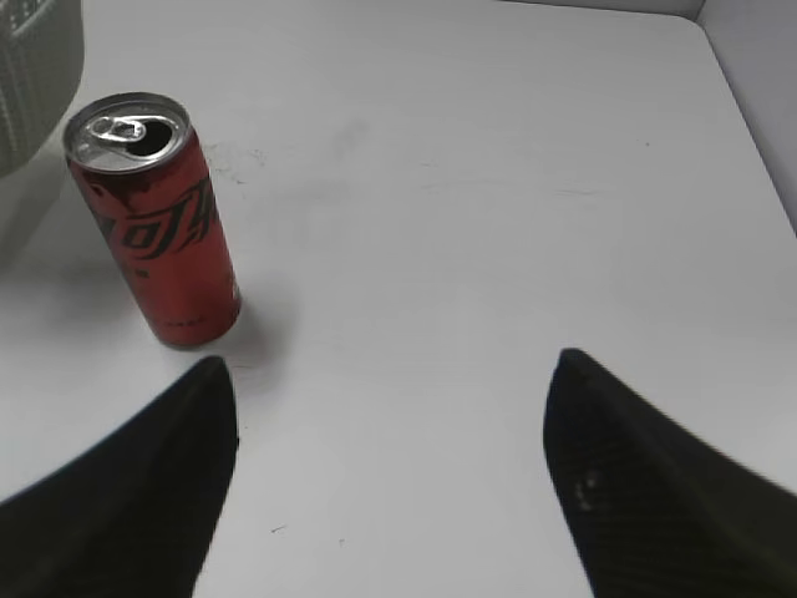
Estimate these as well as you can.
Sideways, where's the cola at [156, 224] compared to the fingertips?
Roughly 10.6 cm left.

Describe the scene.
A red can with dark lettering stands opened on a white, slightly scuffed surface. Part of a pale, ribbed object shows in the upper left corner, and two dark gripper fingers reach in from the bottom.

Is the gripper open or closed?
It's open.

With 10 cm more along my pointing direction, would I still be short of the cola at [156, 224]?
Yes.

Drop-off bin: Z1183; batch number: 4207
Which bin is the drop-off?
The drop-off bin is Z1183.

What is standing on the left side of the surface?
It's a red drink can with its top opened.

